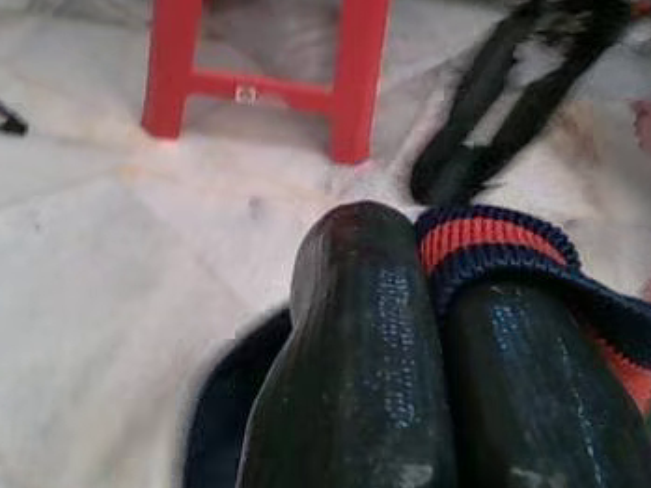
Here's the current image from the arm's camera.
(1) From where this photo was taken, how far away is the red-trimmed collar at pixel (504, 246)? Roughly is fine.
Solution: 0.07 m
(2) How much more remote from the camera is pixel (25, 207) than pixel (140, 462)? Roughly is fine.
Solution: 0.14 m
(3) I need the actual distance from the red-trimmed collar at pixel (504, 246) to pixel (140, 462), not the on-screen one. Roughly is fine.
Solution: 0.84 m
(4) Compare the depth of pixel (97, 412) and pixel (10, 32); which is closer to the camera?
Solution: pixel (97, 412)
